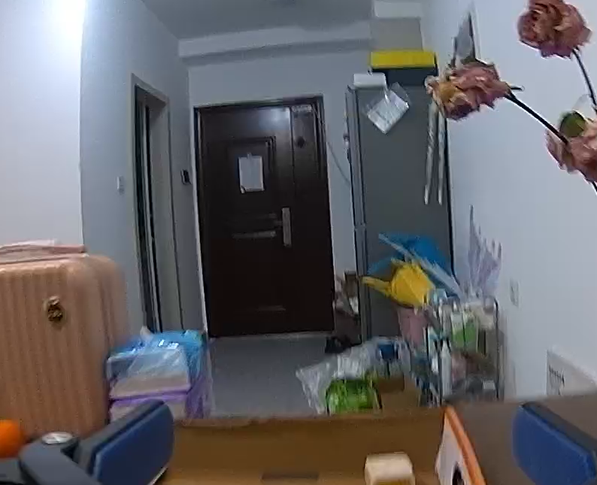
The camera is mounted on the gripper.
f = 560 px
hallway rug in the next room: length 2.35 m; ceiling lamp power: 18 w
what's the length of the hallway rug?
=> 2.35 m
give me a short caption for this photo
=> a cluttered entryway with a dark front door, seen past a suitcase and some dried flowers.
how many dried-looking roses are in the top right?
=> there are three of them.
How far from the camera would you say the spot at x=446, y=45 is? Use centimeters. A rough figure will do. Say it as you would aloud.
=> two hundred eighty-two centimetres
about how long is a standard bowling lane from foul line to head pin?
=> about 18.3 m (60 feet)
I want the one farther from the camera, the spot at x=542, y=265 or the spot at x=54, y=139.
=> the spot at x=54, y=139
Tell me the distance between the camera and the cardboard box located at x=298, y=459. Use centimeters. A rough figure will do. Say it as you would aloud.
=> fifty-two centimetres
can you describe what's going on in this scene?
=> it's an indoor view toward a dark brown front door, with a tall grey cabinet beside it and a ribbed pinkish suitcase on the left. plastic bags, packages and a small rack full of stuff sit on the floor, and dried flowers poke in from the right. blue and dark gripper parts show along the bottom edge.
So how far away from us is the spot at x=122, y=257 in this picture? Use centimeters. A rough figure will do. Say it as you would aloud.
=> three hundred thirty-four centimetres
